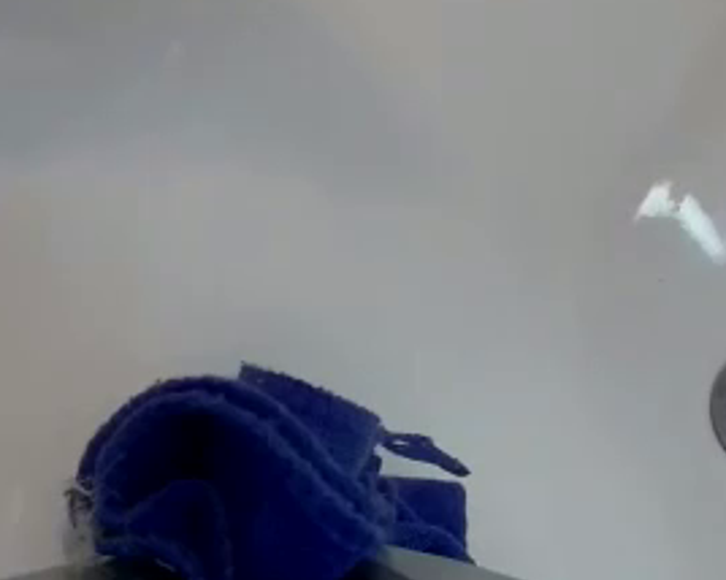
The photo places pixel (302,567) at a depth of 75 mm.
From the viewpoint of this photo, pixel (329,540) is 77 mm away.
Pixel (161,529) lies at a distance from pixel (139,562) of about 11 mm.
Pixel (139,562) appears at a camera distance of 71 mm.
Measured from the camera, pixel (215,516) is 77 mm away.
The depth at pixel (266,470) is 78 mm.
